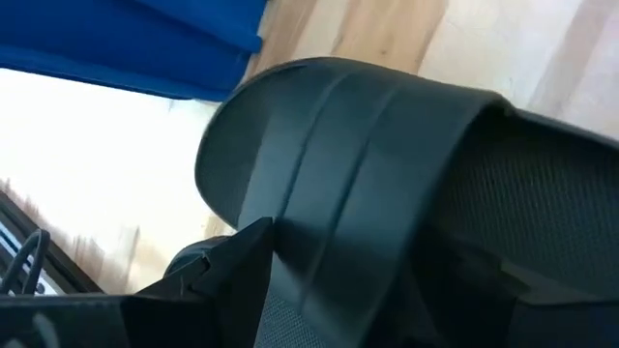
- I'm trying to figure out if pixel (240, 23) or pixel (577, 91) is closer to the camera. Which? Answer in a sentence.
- For pixel (240, 23) versus pixel (577, 91), closer to the camera is pixel (577, 91).
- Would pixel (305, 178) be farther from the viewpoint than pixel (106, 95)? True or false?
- false
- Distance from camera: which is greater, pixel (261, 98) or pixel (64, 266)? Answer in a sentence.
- Of the pair pixel (261, 98) and pixel (64, 266), the one farther out is pixel (64, 266).
